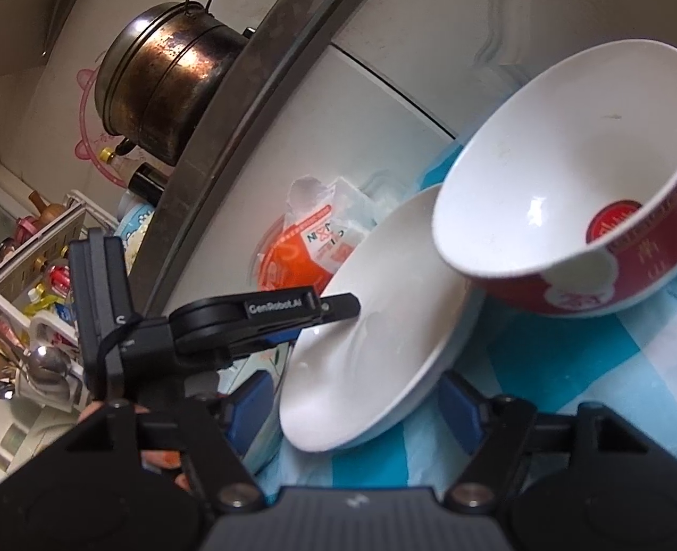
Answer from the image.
Q: What's the extra depth of the bronze pot at column 167, row 76 beyond the surface at column 486, row 105, in cm?
A: Relative to the camera, the bronze pot at column 167, row 76 is deeper than the surface at column 486, row 105 by 15.2 cm.
Q: From where the camera stands, is the surface at column 457, row 36 or the utensil rack at column 34, row 295 closer?
A: Between the surface at column 457, row 36 and the utensil rack at column 34, row 295, the one closer to the camera is the surface at column 457, row 36.
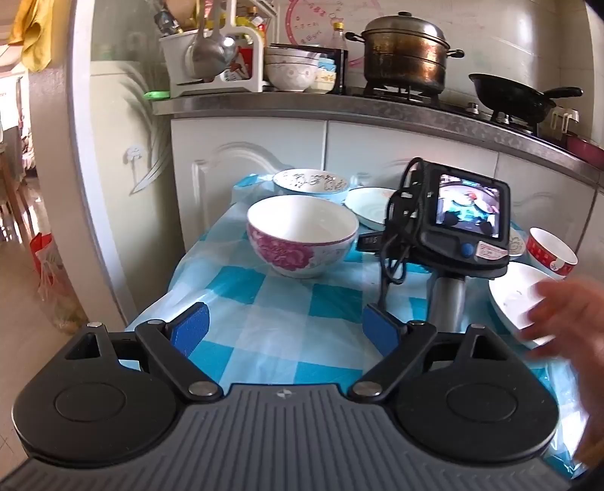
Q: From where the camera stands, is the surface at column 81, row 238 or the surface at column 150, row 231 closer?
A: Between the surface at column 81, row 238 and the surface at column 150, row 231, the one closer to the camera is the surface at column 81, row 238.
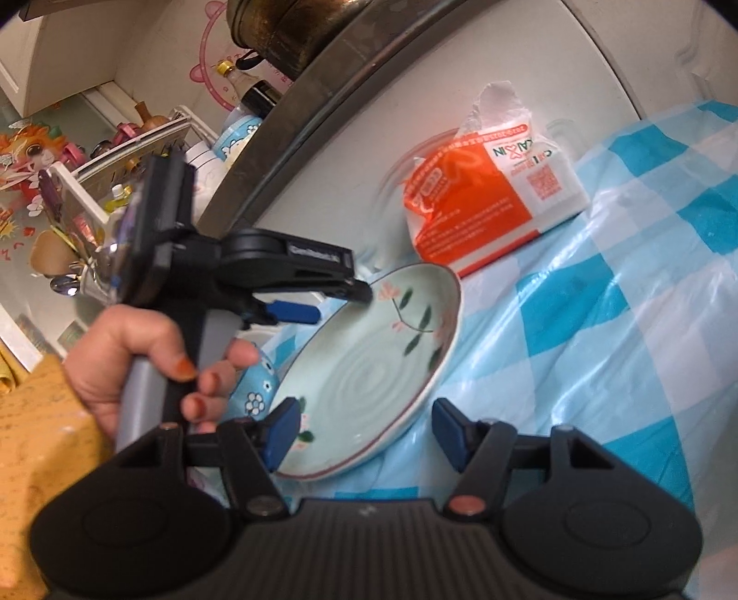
Q: From where the camera stands, is the dark metal pot at column 286, row 33 or the orange-and-white tissue pack at column 488, row 198 closer?
A: Between the dark metal pot at column 286, row 33 and the orange-and-white tissue pack at column 488, row 198, the one closer to the camera is the orange-and-white tissue pack.
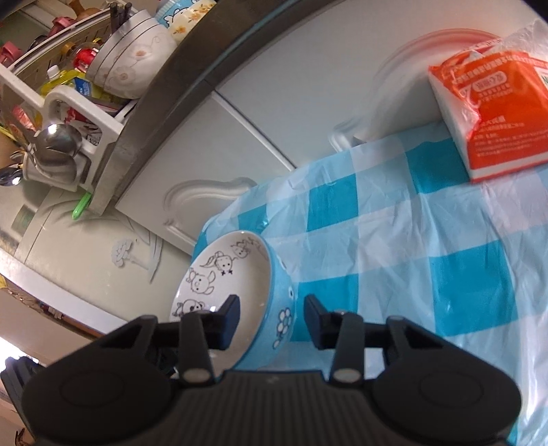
Q: From where the camera stands, is the surface at column 58, row 285 or the bowl at column 236, row 281 closer?
A: Between the surface at column 58, row 285 and the bowl at column 236, row 281, the one closer to the camera is the bowl at column 236, row 281.
